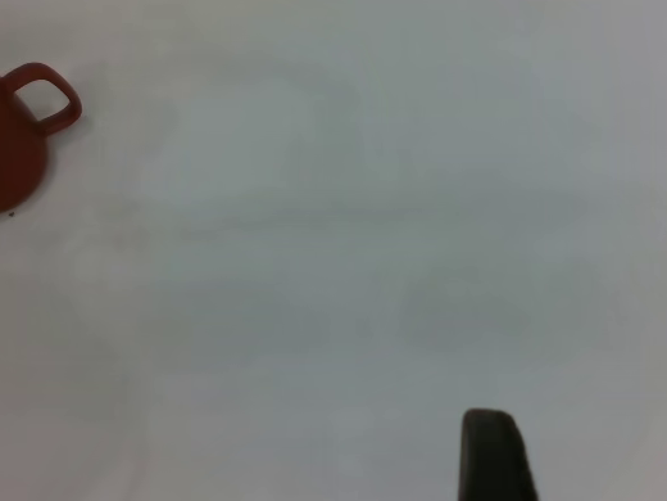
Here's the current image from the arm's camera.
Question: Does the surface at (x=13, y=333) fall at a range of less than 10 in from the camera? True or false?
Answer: False

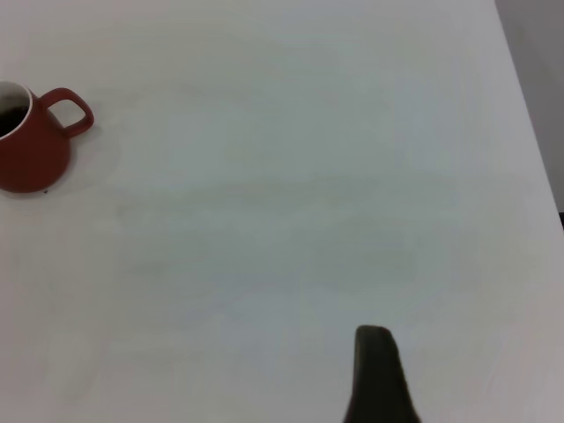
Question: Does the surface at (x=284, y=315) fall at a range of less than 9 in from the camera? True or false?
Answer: False

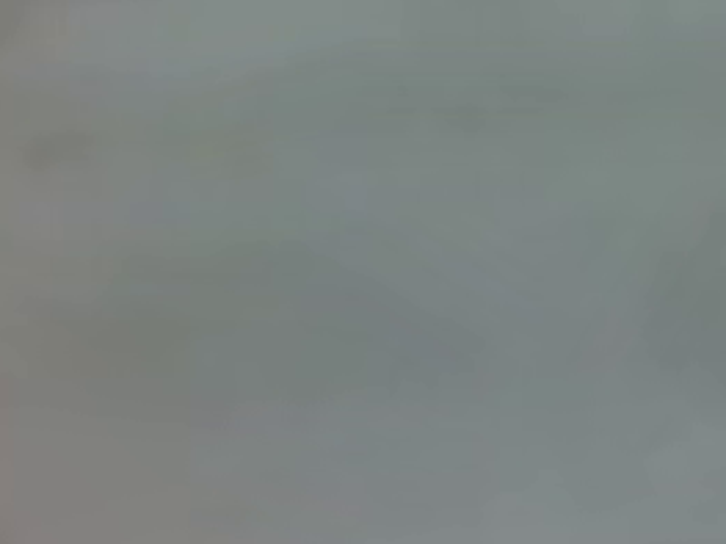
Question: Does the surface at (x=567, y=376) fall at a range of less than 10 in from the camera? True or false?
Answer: False

